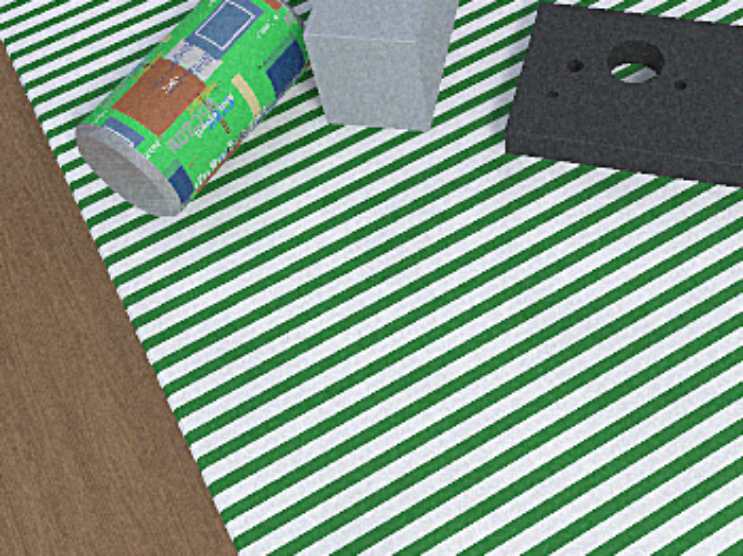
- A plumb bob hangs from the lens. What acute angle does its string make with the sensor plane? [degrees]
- 58 degrees
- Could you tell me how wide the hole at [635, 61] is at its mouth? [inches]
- 1.2 inches
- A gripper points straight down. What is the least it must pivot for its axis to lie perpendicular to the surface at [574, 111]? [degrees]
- 0 degrees
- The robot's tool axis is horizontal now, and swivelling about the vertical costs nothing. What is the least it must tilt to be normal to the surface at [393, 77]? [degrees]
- 0 degrees
